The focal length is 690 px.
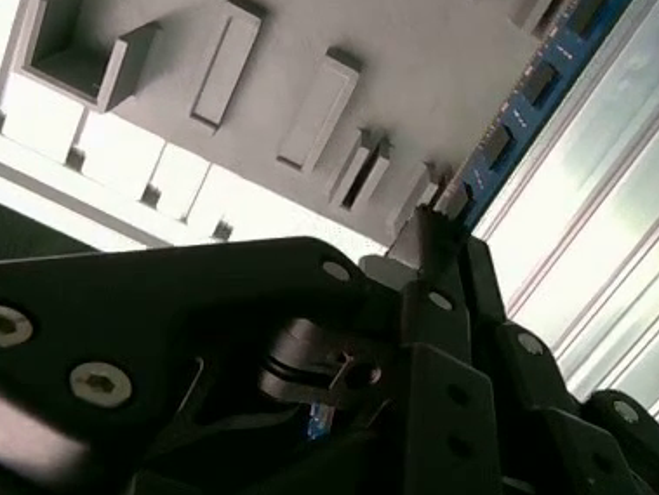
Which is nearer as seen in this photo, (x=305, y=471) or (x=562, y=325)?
(x=305, y=471)

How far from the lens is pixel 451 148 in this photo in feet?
1.099

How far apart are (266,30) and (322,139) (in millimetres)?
53

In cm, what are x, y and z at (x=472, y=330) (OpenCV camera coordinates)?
(2.7, 1.6, 12.9)

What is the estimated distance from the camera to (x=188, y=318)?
0.089 m

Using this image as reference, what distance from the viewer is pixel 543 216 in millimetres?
352

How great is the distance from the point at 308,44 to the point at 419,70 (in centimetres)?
5.1

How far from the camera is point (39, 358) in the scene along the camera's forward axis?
0.240 ft

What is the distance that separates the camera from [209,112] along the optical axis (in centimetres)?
32.9

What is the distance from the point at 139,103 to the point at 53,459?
290mm

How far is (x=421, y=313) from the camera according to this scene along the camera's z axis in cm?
11.3

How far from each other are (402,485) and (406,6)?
0.272m

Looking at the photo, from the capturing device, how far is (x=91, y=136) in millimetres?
355

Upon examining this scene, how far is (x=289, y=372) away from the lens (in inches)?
4.26

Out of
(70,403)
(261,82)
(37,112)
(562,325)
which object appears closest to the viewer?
(70,403)

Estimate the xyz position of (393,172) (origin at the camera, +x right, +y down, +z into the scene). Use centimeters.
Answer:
(3.2, -3.6, 34.2)

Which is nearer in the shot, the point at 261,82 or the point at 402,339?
the point at 402,339
